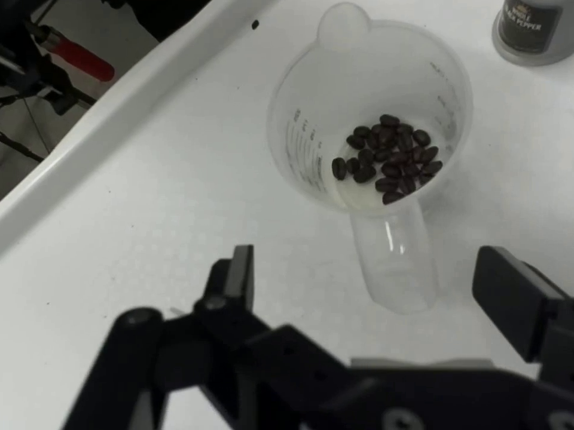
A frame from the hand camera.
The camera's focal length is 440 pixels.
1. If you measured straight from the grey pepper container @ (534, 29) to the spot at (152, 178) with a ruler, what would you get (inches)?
The distance is about 9.6 inches.
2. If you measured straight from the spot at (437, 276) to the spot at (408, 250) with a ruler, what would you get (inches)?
The distance is about 1.0 inches.
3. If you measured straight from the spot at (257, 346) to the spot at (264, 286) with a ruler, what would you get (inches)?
The distance is about 7.0 inches.
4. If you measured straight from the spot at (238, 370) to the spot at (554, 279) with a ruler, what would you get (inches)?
The distance is about 7.5 inches.
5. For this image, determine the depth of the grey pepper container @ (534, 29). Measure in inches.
8.4 inches.
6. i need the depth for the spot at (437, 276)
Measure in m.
Around 0.241 metres.
